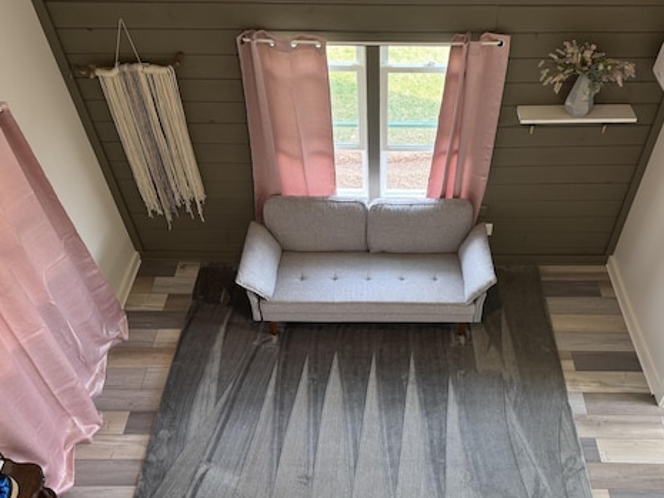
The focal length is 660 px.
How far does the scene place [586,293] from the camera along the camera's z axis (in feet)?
14.3

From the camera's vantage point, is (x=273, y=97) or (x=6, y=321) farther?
(x=273, y=97)

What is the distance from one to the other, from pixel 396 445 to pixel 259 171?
1778mm

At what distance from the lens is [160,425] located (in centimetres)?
379

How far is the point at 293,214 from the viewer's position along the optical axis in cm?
410

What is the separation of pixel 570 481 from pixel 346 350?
1.47 meters

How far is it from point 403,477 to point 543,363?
114cm

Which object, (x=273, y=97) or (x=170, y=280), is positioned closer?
(x=273, y=97)

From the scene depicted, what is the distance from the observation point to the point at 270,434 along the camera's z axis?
12.1ft

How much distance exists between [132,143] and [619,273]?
126 inches

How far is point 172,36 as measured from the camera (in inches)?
138

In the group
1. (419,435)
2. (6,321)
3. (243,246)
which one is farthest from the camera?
(243,246)

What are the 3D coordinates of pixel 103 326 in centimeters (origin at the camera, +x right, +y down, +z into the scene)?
(-133, 45, 398)

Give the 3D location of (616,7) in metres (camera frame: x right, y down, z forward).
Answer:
(1.43, -1.22, 3.24)

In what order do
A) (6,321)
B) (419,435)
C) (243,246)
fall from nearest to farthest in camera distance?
1. (6,321)
2. (419,435)
3. (243,246)

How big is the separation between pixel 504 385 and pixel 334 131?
6.00ft

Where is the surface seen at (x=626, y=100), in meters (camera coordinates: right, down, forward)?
(1.65, -0.83, 3.60)

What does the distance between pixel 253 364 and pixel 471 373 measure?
51.9 inches

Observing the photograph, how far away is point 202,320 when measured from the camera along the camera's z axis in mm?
4320

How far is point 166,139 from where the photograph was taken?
3.88m

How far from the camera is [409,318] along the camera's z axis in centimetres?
400

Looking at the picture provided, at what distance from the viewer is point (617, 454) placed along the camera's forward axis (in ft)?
11.5

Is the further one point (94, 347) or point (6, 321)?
point (94, 347)
